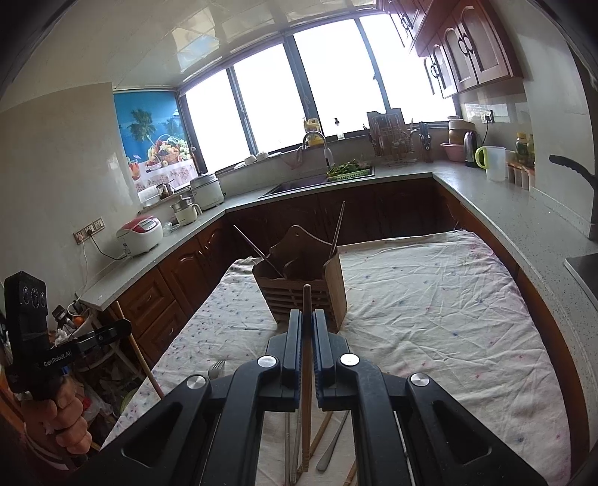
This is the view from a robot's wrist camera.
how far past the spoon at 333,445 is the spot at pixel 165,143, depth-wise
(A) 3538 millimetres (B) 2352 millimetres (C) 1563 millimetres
(C)
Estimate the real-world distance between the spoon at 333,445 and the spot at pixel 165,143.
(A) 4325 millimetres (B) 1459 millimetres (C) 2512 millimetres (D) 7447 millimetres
(C)
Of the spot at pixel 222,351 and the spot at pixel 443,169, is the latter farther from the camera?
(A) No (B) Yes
(B)
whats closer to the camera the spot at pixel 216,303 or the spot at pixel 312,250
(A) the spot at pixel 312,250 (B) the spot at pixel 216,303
(A)
